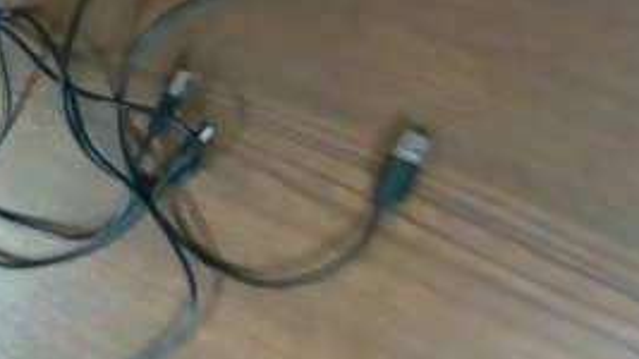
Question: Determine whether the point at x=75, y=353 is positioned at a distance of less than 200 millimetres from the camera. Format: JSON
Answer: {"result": false}

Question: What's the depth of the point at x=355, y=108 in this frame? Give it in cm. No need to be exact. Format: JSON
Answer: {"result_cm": 35}

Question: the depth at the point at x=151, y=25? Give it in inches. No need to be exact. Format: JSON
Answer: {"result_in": 14}

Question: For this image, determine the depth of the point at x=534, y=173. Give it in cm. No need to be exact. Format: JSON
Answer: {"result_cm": 34}

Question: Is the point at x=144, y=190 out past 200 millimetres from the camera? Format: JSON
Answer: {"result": true}

